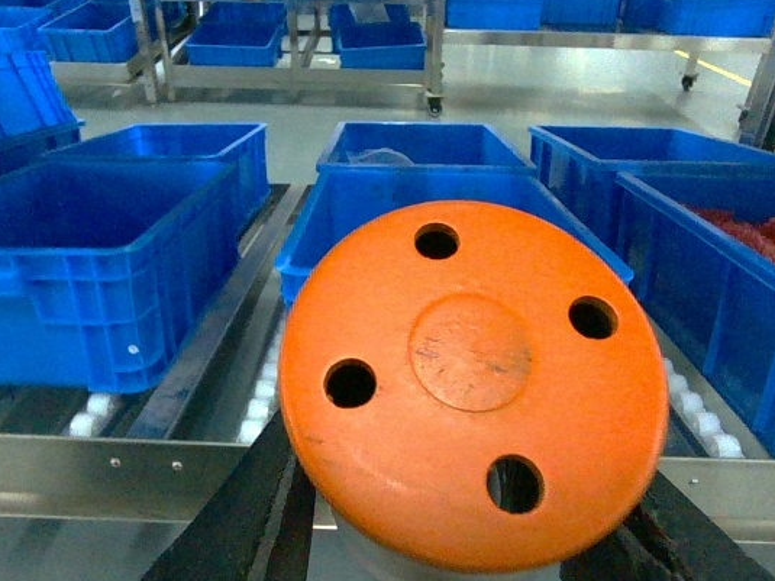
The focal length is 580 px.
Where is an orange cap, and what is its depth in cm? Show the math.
Position in the image: (474, 383)
Opposite edges: (473, 202), (473, 571)
Size in the image = 571 − 202 = 369 px
Actual size ≈ 4.2 cm
Depth = focal length × actual size ÷ size in the image = 580 × 4.2 ÷ 369 = 6.6 cm
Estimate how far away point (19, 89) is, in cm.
115.3
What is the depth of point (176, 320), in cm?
66.9
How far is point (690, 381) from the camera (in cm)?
66.8
